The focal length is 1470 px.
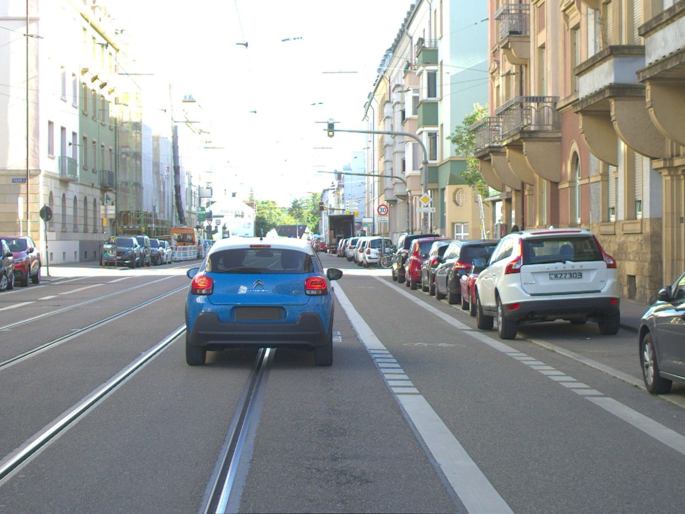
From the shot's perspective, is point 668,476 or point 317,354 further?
point 317,354

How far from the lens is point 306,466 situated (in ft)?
32.2

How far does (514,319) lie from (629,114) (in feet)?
27.1

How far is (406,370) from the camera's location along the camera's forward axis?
659 inches

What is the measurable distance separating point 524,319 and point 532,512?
14.1 meters

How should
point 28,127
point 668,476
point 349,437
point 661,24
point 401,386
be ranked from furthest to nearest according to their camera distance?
point 28,127, point 661,24, point 401,386, point 349,437, point 668,476

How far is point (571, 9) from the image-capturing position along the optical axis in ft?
135

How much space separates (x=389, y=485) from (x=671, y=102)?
60.5 feet

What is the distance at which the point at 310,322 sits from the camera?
1590 centimetres

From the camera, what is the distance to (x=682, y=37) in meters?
24.8

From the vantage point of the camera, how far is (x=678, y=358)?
13.5 meters

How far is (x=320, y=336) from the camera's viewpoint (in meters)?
15.9

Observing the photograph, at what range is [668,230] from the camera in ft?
96.6

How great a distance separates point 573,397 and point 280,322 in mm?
3397

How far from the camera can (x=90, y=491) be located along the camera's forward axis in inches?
343

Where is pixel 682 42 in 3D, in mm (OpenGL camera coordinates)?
(5719, 3580, -24723)

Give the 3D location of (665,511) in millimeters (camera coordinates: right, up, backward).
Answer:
(1849, -1442, -8417)

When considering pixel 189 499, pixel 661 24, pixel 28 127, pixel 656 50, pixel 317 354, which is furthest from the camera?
pixel 28 127

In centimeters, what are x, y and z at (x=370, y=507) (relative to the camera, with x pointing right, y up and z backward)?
(16, -141, -831)

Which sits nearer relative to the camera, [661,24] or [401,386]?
[401,386]

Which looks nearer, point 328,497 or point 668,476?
point 328,497

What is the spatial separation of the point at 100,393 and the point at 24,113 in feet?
194

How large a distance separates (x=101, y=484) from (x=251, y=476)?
3.21 ft
